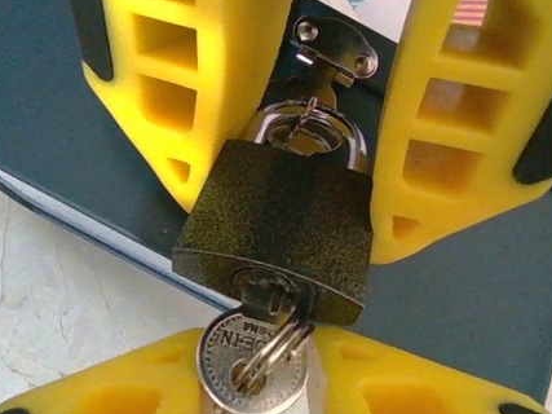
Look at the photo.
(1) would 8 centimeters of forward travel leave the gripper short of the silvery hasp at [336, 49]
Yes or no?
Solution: no
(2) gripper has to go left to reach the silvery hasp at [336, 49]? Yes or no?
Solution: no
